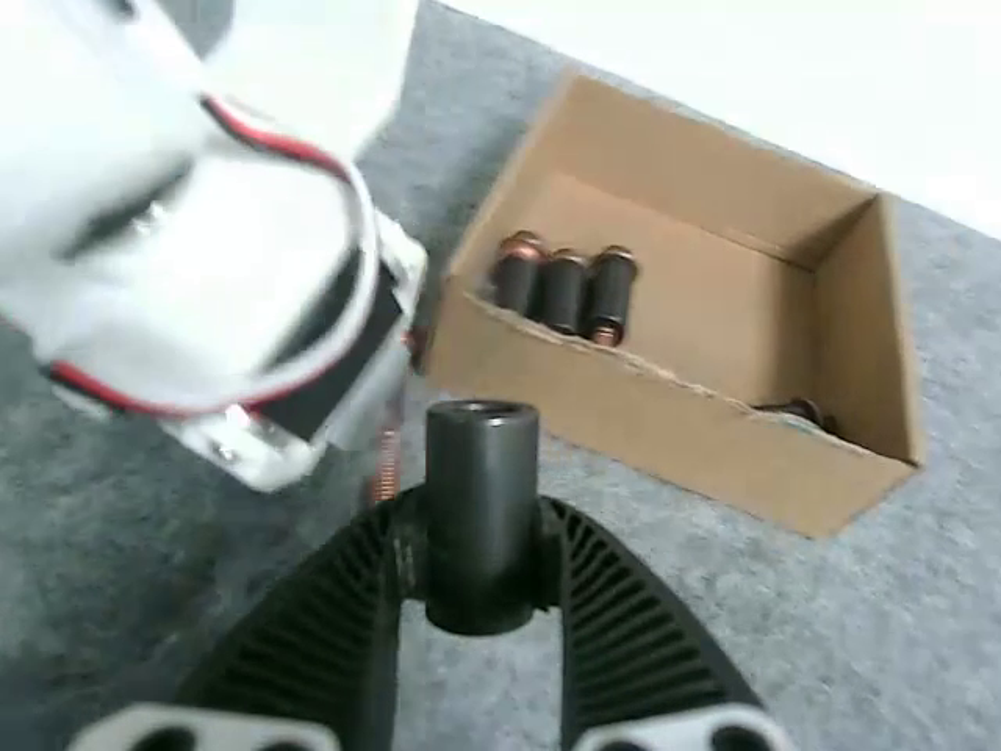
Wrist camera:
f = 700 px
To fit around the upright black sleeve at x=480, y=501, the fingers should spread 0.019 m.
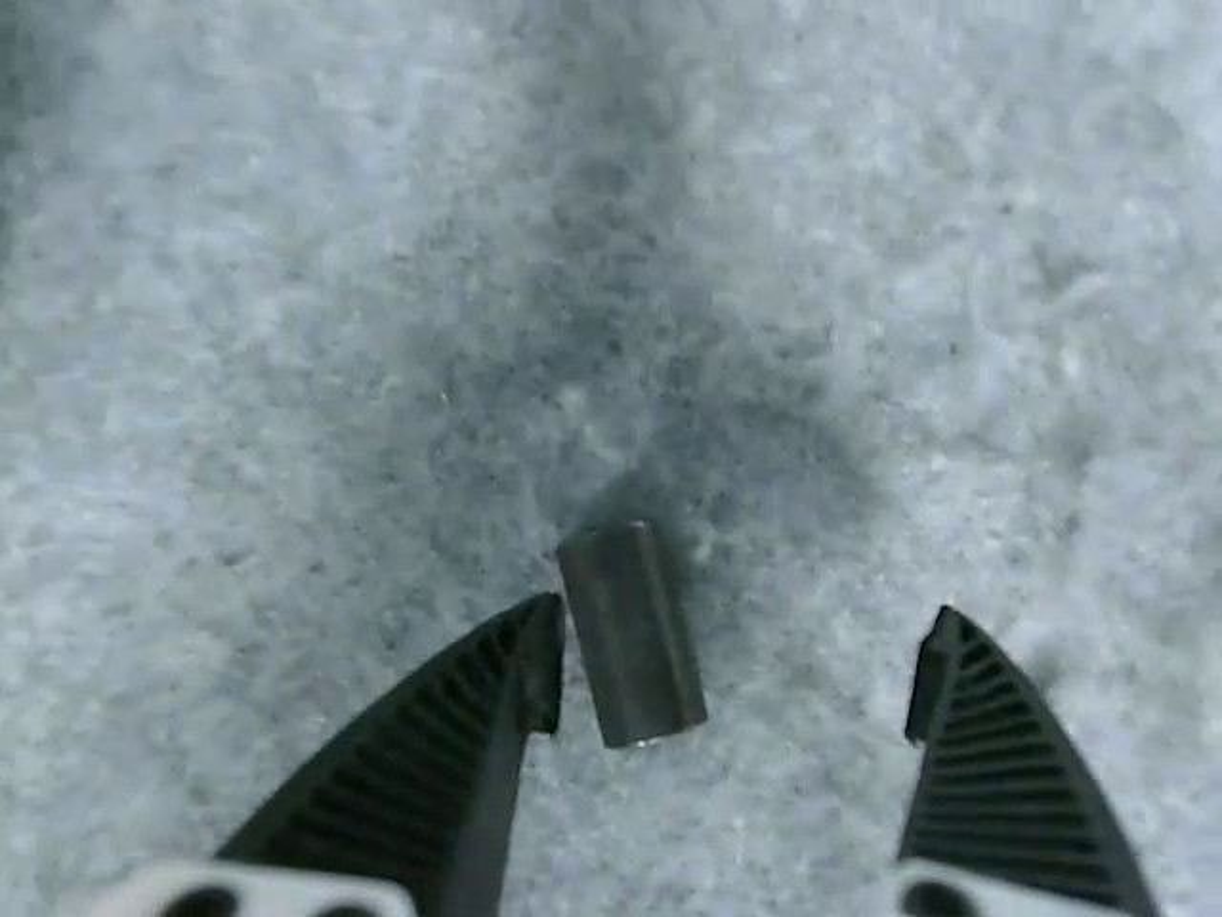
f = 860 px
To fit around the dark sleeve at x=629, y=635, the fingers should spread 0.018 m.
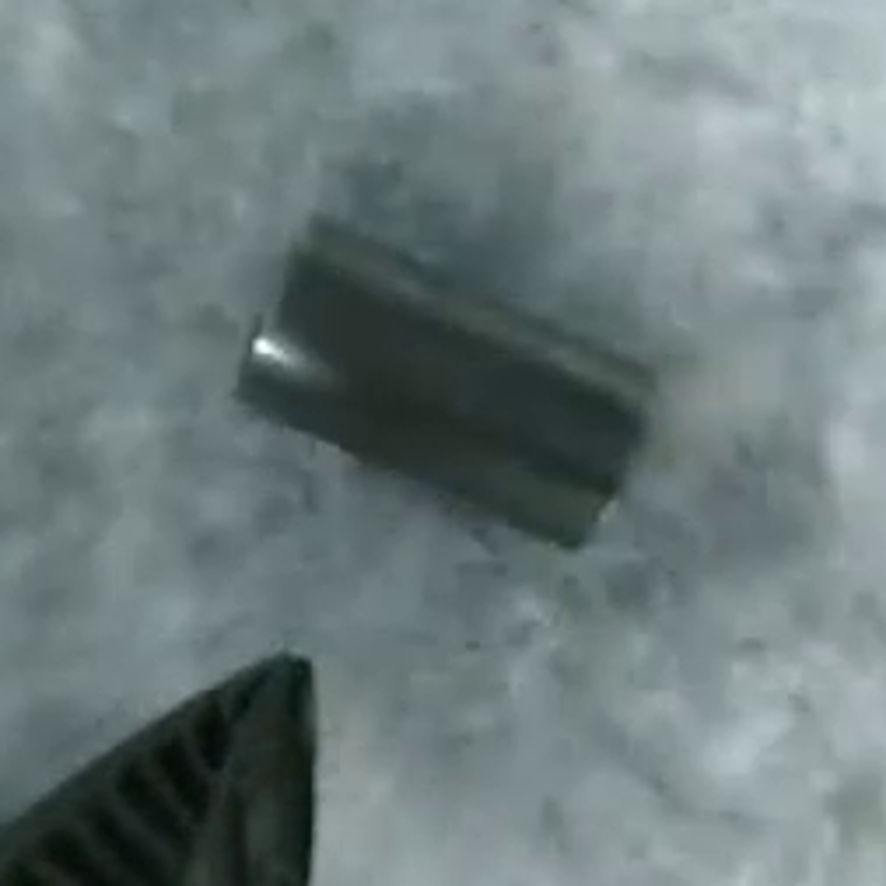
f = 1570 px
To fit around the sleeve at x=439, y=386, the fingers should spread 0.017 m.
